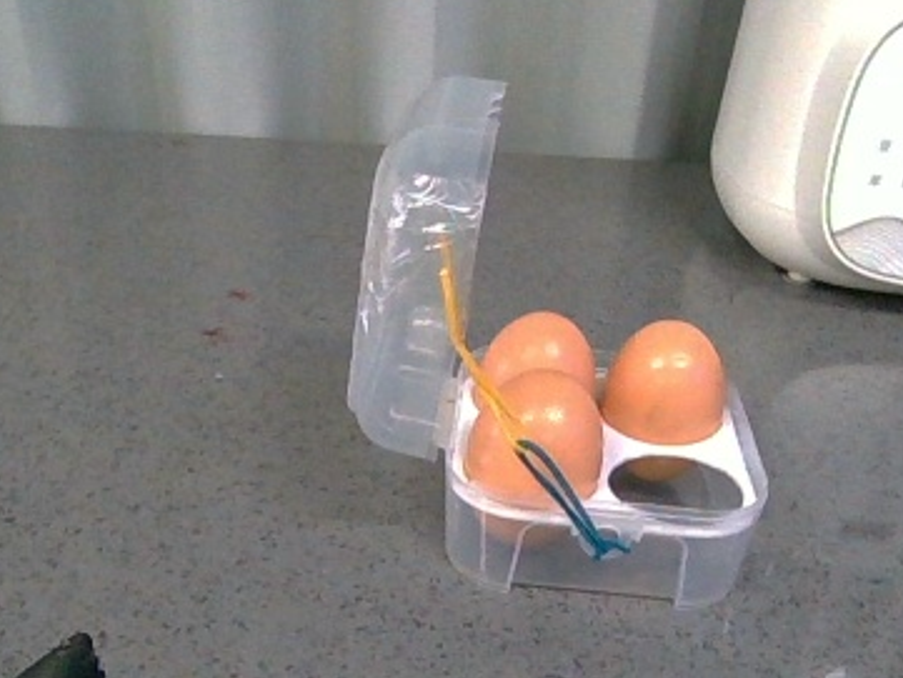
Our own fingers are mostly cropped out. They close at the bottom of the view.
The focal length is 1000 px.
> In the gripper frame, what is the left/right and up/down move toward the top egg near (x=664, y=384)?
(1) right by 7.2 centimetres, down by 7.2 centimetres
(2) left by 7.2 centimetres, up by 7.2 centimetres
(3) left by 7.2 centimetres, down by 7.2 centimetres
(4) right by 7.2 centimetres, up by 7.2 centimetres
(1)
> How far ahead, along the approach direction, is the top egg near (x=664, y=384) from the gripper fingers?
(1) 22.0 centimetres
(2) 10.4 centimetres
(1)
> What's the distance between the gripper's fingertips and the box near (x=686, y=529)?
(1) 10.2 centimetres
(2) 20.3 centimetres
(2)
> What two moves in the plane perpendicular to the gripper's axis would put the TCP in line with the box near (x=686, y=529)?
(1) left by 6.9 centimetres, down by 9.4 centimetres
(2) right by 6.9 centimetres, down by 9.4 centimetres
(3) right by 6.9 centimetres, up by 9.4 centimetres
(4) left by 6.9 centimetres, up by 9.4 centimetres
(2)
